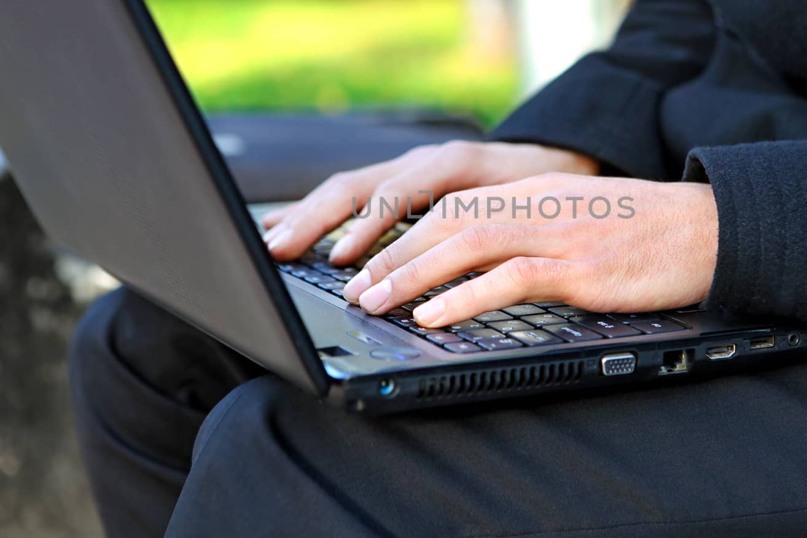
Prompt: depth of the laptop keyboard
Response: 71.7 centimeters

Prompt: What is the distance between the camera and the spot at (216, 379)?
Response: 87.3 centimeters

Prompt: Tell me how far into the scene the spot at (722, 365) sits, measured from the camera.
Response: 72.1 centimeters

Prompt: What is the distance between the camera and the spot at (657, 247)?
Response: 73.5 centimeters

Prompt: Report the point-to-point distance between the spot at (216, 379) and the laptop keyboard at (491, 322).
Response: 22.1 centimeters

Prompt: From where this photo was taken, how far away is the spot at (733, 304)?
Response: 72.4 centimeters

Prompt: I want to know how far the spot at (722, 365) is from the spot at (733, 304).
Response: 2.8 centimeters

